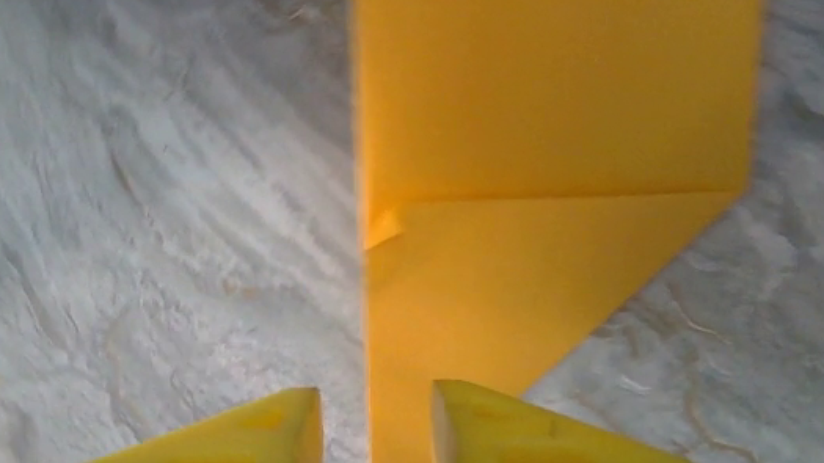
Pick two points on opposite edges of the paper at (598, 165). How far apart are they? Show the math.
True size: about 10.2 cm
Edges: (360, 165), (747, 165)
Size in pixels = 747 - 360 = 387 px
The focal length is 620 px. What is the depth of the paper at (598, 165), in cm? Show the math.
Depth = focal length * true size / size in pixels = 620 * 10.2 / 387 = 16.3 cm
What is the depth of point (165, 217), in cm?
20.7
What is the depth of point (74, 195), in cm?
22.0
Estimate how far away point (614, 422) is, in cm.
15.9
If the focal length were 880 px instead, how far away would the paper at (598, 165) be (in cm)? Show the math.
Depth = focal length * true size / size in pixels = 880 * 10.2 / 387 = 23.2 cm
